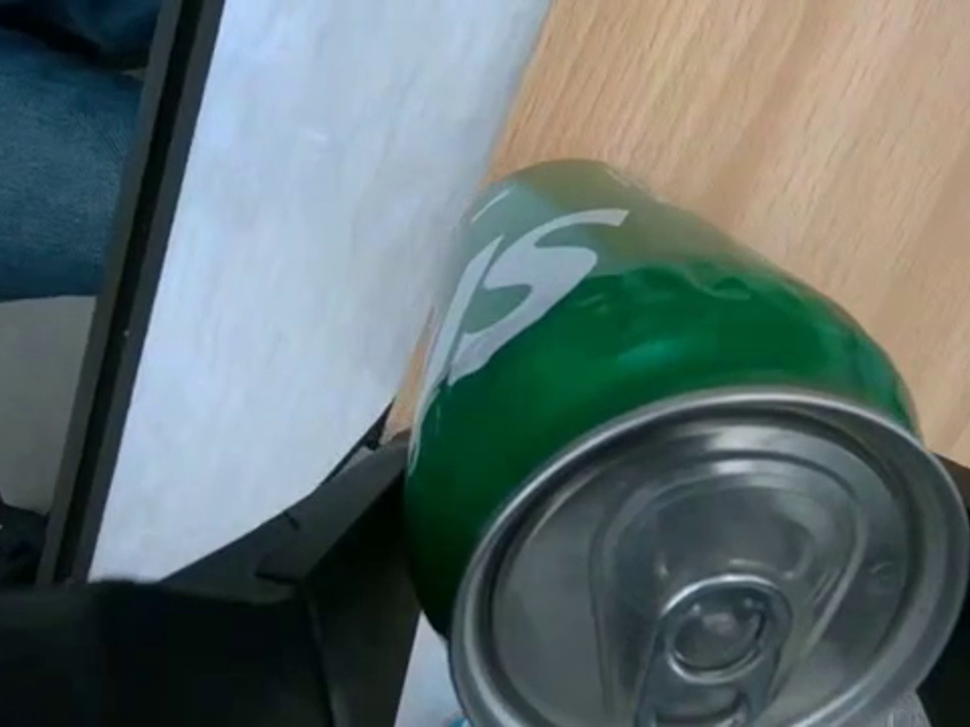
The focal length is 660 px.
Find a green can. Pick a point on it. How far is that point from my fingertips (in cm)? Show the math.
Where the fingertips would meet: pixel (646, 476), depth ~ 10.9 cm
Green can: pixel (688, 517), depth ~ 7.4 cm
Ahead = object depth - fingertip depth = 7.4 - 10.9 = -3.5 cm
Right of the fingertips ~ 0.1 cm
Down from the fingertips ~ -0.1 cm
Straight-line distance = sqrt(ahead**2 + right**2 + down**2) = sqrt((-3.5)**2 + 0.1**2 + (-0.1)**2) = 3.5 cm
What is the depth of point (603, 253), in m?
0.09
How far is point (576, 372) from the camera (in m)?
0.07
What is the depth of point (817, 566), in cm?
7.9
